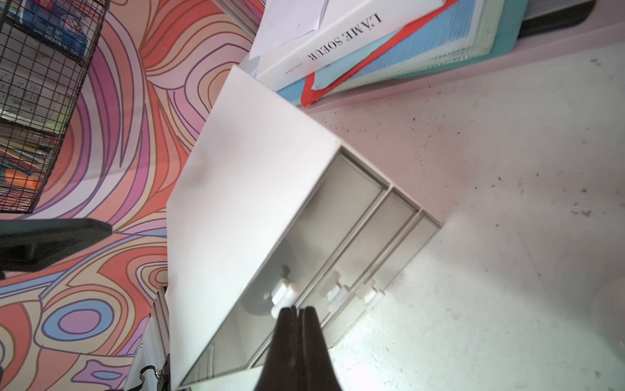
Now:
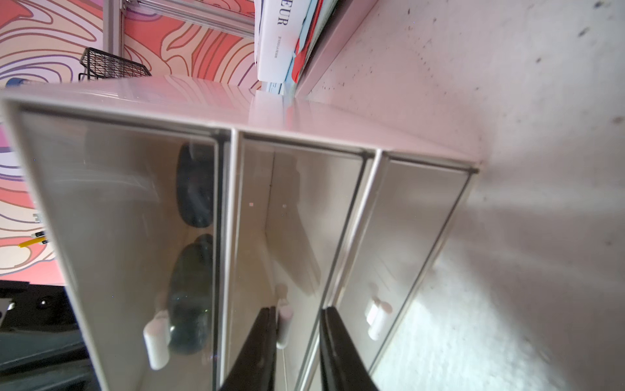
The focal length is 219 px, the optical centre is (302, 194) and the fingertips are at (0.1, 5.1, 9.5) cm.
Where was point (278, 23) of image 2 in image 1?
[308, 56]
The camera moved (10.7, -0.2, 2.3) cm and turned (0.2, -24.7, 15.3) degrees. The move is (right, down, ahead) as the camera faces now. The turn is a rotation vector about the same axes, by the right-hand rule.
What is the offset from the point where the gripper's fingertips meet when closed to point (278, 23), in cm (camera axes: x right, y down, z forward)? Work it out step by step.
In image 1: (308, 56)
Lens distortion: small
Without the rotation = (308, 56) rotated by (-0.2, 24.7, -15.3) degrees = (367, 38)
Parallax in x = 367 - 278 = 89 px
Pixels from centre = 367 - 302 = 65 px
Depth = (focal length * move right - pixels from centre * move ahead) / parallax = (219 * 10.7 - 65 * 2.3) / 89 = (2343.3 - 149.5) / 89 = 2193.8 / 89 = 24.6 cm
Right of the camera: about -2.6 cm
Down from the camera: about -17.9 cm
From the fingertips = (right, down, depth) - fingertips = (-2.6, -17.9, 24.6) - (0.1, 5.1, 9.5) = (-2.7, -23.0, 15.1) cm
If I closed now, would that point be between the fingertips? no
